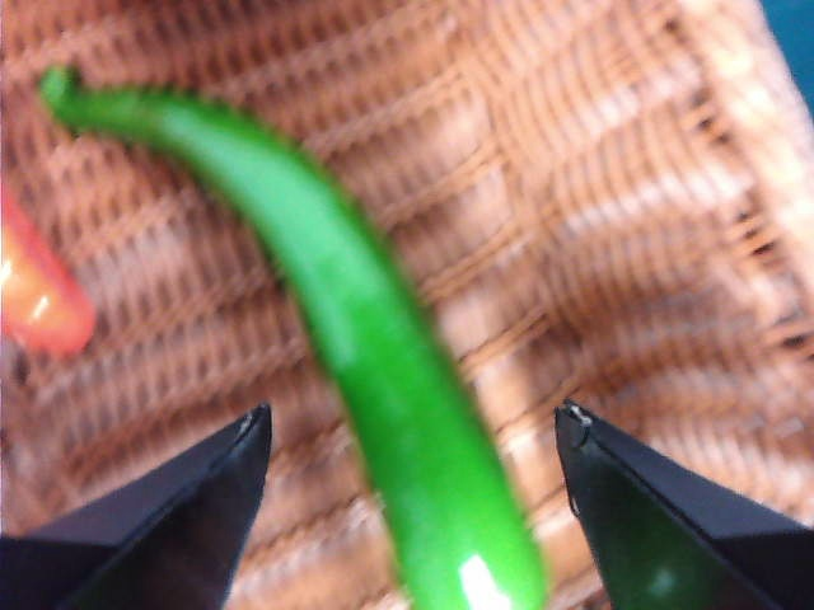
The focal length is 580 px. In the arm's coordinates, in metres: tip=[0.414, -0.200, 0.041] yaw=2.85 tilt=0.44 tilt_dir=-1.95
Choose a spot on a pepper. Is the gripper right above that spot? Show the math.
Pepper: pixel (369, 342)
Spot straight below the gripper: (416, 422)
Offset right in the image ~ -0.010 m
Offset up in the image ~ 0.018 m
Image right, in the arm's axes = (cos(yaw), sin(yaw)) = (cos(2.85), sin(2.85)) = (-0.958, 0.287)
Image up, in the arm's axes = (-sin(yaw), cos(yaw)) = (-0.287, -0.958)
Move = offset right * image right + offset up * image up = -0.010 * (-0.958, 0.287) + 0.018 * (-0.287, -0.958) = (0.004, -0.020) m
Target = tip + move = (0.414, -0.200) + (0.004, -0.020) = (0.418, -0.220) m
Length of the move = sqrt(0.004**2 + (-0.020)**2) = 0.02040 m
Lined up (within 0.02 m)? 0.02040 >= 0.02, so no
